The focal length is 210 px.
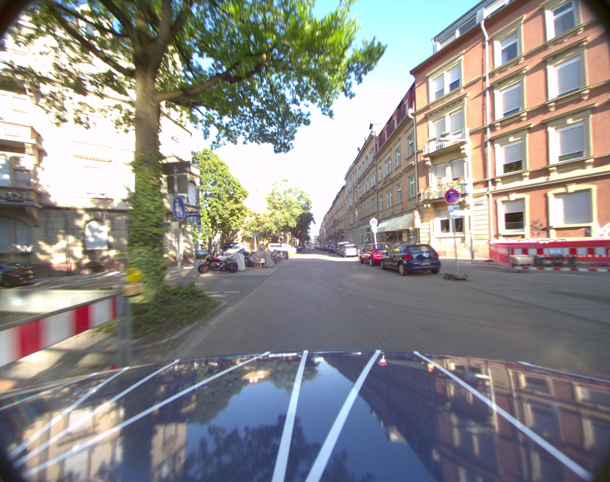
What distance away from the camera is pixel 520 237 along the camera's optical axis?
1273cm

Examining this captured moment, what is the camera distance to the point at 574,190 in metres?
11.1

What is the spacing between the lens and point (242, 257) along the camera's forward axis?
14.2m

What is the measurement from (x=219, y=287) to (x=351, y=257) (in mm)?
19262

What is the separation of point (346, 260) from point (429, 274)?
12530 millimetres

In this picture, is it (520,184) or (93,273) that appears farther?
(93,273)

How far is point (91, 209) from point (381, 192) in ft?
89.0

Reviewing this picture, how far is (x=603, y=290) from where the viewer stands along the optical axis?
6.25m

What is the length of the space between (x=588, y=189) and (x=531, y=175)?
7.67 feet

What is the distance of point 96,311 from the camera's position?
2.48 m

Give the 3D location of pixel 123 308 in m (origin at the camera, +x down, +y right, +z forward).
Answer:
(0.73, -2.06, 2.41)

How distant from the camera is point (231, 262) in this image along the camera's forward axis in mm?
13494

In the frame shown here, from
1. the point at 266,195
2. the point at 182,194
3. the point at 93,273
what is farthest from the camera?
the point at 266,195

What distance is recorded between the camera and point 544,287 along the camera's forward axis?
6.86 m

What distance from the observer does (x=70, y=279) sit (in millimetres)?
13208

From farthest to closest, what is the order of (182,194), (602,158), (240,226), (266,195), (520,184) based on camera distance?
(240,226) → (266,195) → (520,184) → (602,158) → (182,194)

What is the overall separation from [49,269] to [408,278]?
833 inches

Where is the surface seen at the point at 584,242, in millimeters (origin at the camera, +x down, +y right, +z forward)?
(-43, 14080, 10846)

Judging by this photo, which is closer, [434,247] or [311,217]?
[434,247]

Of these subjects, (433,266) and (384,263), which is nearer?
(433,266)

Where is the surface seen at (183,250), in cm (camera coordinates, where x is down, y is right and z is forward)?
(61, -1105, 1934)

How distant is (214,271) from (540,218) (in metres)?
18.9

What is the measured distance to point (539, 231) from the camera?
1214 cm
